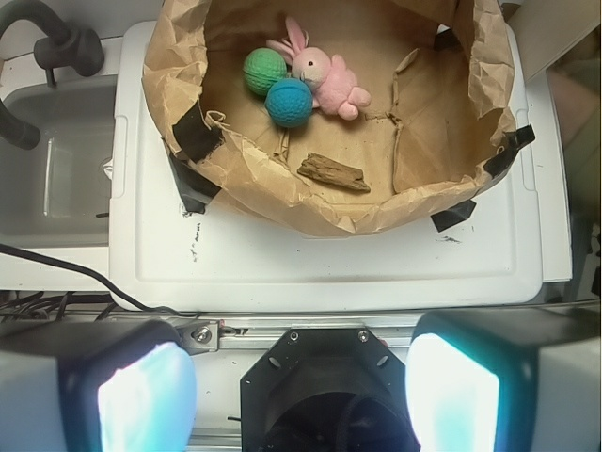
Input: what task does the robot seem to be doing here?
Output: It looks like it's picking items out of a paper bag or putting them in.
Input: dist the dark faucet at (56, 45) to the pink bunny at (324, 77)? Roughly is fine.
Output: 26 centimeters
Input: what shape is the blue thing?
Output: Round, like a ball
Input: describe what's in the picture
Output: A brown paper bag held with black tape sits open on a white surface next to a grey sink, with a stuffed toy, two textured balls and a brown wood-like piece inside.
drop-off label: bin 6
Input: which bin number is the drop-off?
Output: The drop-off is bin 6.
